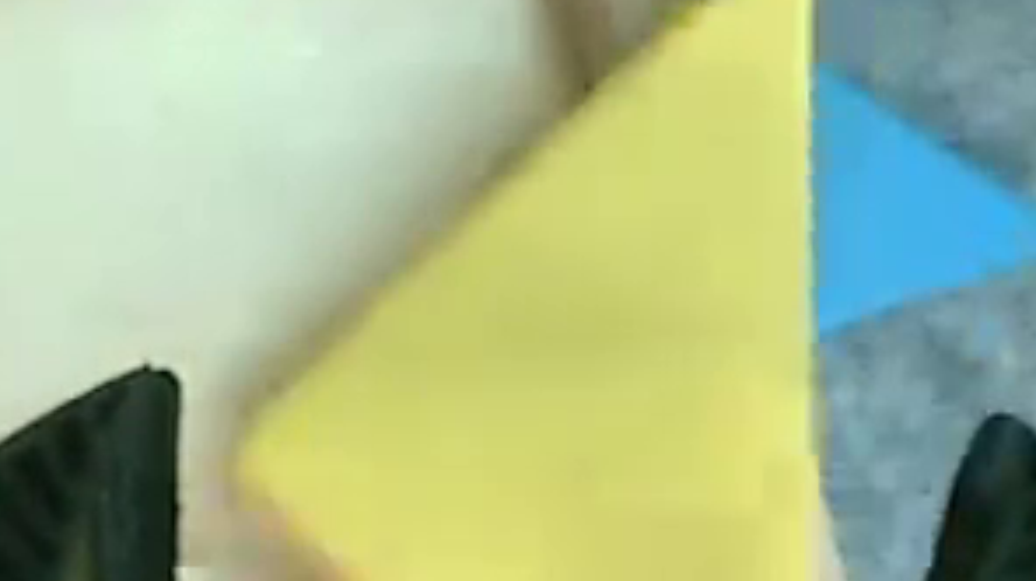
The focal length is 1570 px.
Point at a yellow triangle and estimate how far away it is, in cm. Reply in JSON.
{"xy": [610, 334], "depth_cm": 13.4}
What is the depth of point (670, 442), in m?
0.134
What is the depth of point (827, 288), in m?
0.146
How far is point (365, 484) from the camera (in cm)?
13.2
